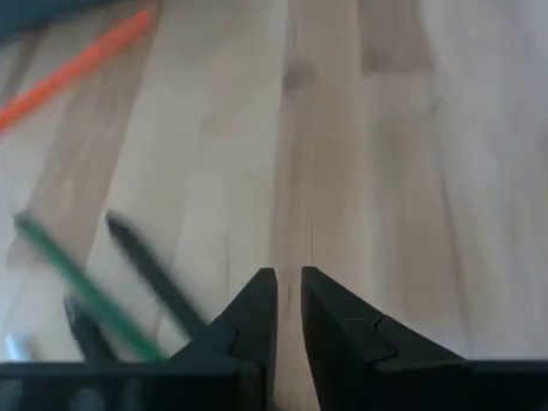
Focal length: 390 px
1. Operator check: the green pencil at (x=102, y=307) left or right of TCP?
left
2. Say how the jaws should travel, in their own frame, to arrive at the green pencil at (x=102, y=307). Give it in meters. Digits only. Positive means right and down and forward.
[-0.075, 0.040, 0.045]
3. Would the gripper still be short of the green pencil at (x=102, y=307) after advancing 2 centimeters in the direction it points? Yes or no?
yes
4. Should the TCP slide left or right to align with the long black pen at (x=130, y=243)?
left
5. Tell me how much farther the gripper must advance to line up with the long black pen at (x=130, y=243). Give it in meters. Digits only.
0.064
